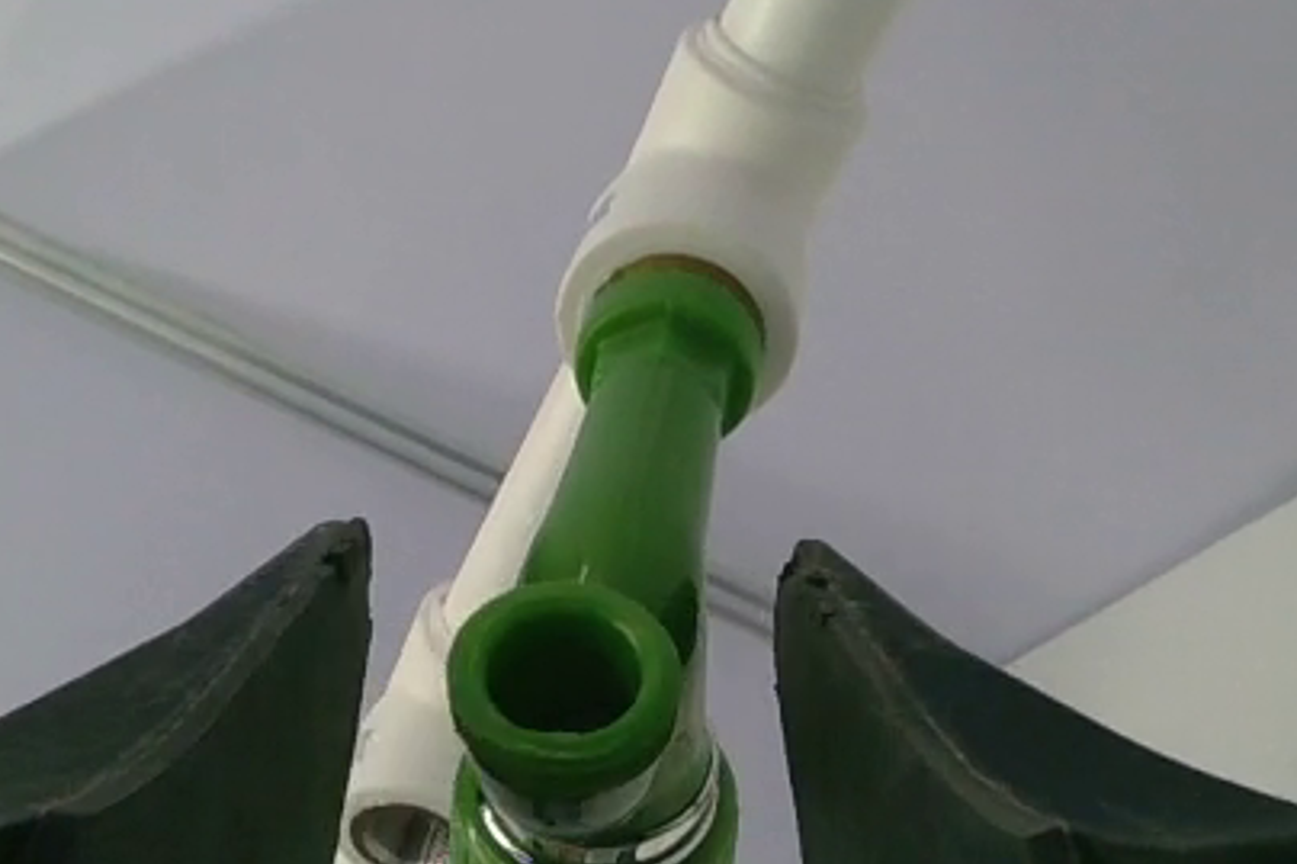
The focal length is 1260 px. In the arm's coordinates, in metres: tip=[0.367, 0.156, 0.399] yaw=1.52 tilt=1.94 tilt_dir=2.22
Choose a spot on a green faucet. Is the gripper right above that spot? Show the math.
Green faucet: at (605, 740)
Where the gripper would land: (565, 571)
Gap right in the image ≈ -0.012 m, after correcting for the viewing angle (in raw pixels, the point is right of the landing spot)
Gap up in the image ≈ -0.026 m
Image right, in the arm's axes = (cos(yaw), sin(yaw)) = (cos(1.52), sin(1.52)) = (0.051, 0.999)
Image up, in the arm's axes = (-sin(yaw), cos(yaw)) = (-0.999, 0.051)
Move = gap right × image right + gap up × image up = -0.012 × (0.051, 0.999) + (-0.026) × (-0.999, 0.051) = (0.025, -0.013) m
Target = tip + move = (0.367, 0.156) + (0.025, -0.013) = (0.392, 0.143) m
Distance to move = √(0.025² + (-0.013)²) = 0.028 m
Lined up (within 0.02 m)? 0.028 ≥ 0.02, so no
